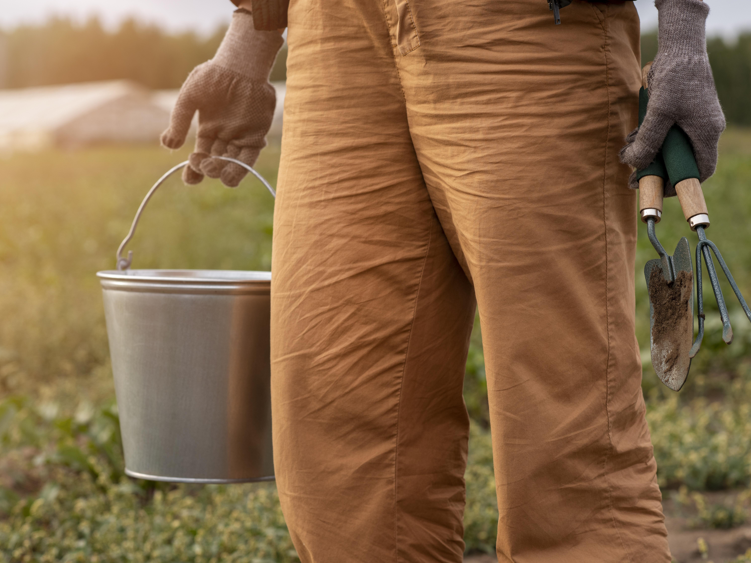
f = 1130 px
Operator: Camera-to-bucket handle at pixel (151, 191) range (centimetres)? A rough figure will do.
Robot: 126 centimeters.
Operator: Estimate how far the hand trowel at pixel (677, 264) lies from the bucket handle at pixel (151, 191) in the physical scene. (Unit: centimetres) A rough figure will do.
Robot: 61 centimeters.
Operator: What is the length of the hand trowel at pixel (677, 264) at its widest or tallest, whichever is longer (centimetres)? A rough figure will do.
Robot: 27 centimeters.
